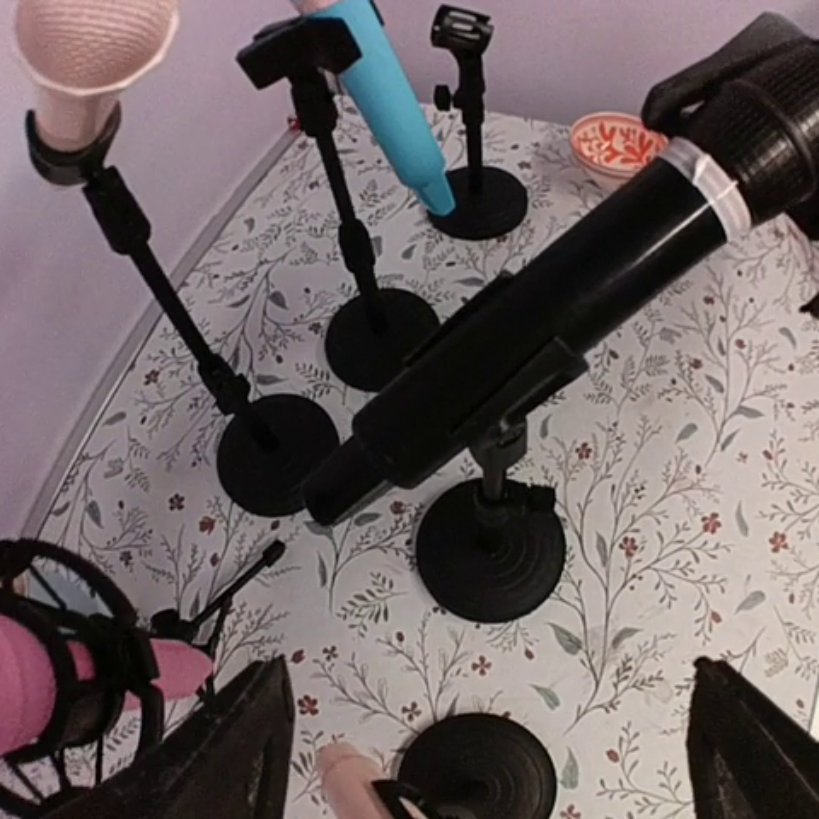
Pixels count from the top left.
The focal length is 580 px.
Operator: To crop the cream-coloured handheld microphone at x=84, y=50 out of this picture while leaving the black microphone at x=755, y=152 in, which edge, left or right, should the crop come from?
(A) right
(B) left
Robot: B
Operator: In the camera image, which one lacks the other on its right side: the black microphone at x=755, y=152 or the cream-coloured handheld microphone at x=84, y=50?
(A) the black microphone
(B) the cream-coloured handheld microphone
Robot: A
